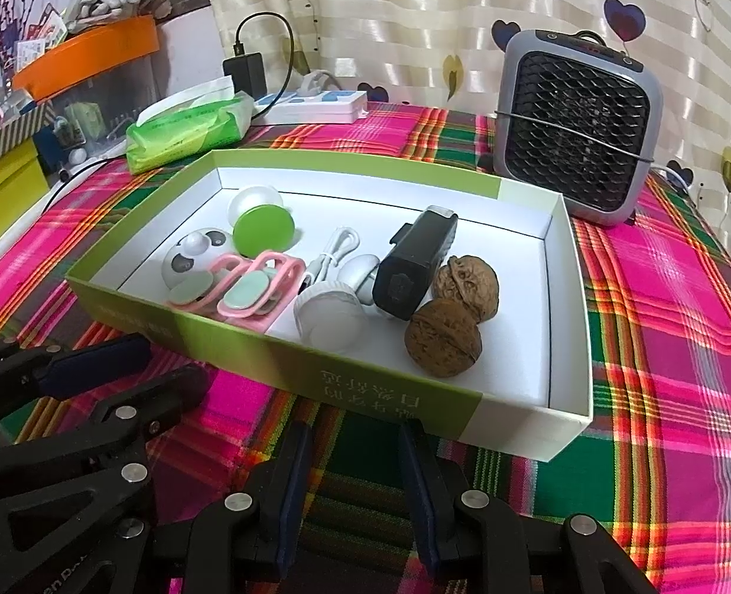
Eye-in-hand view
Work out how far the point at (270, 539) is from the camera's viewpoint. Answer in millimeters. 64 mm, roughly.
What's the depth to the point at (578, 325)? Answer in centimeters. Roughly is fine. Roughly 12 cm.
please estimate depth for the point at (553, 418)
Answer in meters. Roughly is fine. Around 0.09 m.
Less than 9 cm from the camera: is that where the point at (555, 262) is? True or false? False.
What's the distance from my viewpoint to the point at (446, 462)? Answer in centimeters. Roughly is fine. Estimated at 9 cm.
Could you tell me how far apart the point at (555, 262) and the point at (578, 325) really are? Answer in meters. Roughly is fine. Roughly 0.06 m in a straight line.
